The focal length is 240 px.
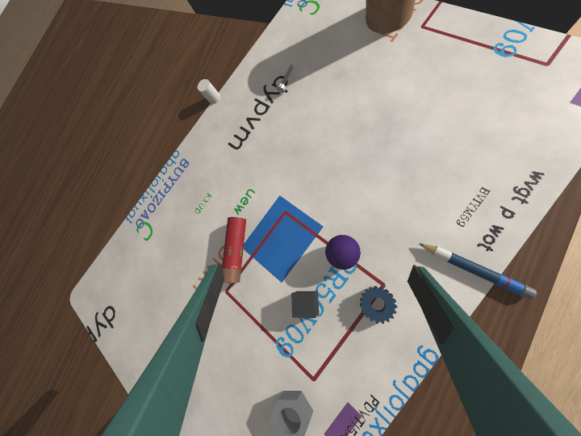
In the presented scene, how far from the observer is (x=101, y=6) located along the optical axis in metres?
0.461

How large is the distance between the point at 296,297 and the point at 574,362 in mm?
1219

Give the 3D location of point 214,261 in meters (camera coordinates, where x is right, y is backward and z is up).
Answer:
(-0.090, -0.280, -0.051)

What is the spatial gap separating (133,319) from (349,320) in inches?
10.31

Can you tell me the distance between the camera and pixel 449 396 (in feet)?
0.641

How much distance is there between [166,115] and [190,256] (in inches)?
8.50

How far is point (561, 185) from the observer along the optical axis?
20.3 cm

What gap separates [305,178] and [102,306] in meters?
0.312

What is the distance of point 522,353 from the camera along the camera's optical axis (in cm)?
18.9

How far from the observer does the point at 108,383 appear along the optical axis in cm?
28.7

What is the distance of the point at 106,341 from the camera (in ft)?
0.981

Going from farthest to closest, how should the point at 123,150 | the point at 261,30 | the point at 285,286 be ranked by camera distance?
the point at 123,150, the point at 261,30, the point at 285,286

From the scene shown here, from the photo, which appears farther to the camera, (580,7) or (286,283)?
(580,7)

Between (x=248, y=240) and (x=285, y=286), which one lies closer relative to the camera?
(x=285, y=286)

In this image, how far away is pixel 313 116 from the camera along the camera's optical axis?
0.283m

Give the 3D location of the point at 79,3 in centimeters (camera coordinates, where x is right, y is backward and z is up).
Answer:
(-43.2, -48.6, 43.8)

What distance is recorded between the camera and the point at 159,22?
15.80 inches
